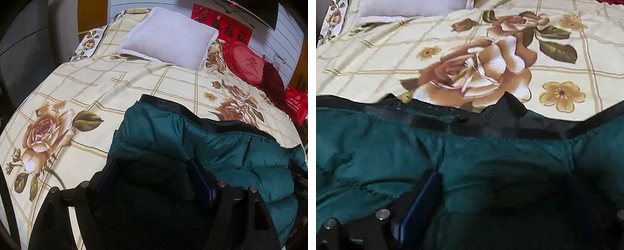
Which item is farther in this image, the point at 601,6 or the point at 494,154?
the point at 601,6

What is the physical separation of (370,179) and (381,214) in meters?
0.071

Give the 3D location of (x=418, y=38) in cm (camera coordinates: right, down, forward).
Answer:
(-10.9, -17.4, 37.8)

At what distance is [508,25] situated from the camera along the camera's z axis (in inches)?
13.45

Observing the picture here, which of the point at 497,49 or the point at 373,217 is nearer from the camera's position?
the point at 373,217

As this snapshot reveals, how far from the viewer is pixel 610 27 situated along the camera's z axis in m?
0.296

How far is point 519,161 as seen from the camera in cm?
13.2

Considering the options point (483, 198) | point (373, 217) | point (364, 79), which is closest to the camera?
point (373, 217)

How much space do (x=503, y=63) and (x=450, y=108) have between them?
10.3 centimetres

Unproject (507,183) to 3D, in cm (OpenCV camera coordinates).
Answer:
(2.3, 3.7, 12.3)

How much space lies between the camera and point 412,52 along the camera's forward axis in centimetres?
34.4

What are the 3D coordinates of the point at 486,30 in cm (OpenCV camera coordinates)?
(2.6, -17.4, 34.2)

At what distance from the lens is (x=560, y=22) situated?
324 millimetres

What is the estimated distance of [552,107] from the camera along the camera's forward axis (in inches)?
8.11

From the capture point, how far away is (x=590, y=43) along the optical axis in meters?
0.270

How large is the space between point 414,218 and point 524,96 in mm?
180

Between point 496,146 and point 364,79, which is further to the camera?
point 364,79

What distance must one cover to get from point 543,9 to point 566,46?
0.273 metres

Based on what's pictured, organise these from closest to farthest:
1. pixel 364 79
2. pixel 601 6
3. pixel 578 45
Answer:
pixel 578 45
pixel 364 79
pixel 601 6

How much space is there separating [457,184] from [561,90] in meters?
0.166

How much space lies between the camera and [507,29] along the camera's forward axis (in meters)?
0.333

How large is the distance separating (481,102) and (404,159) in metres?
0.118

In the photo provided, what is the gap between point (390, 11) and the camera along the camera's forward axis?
0.496 meters
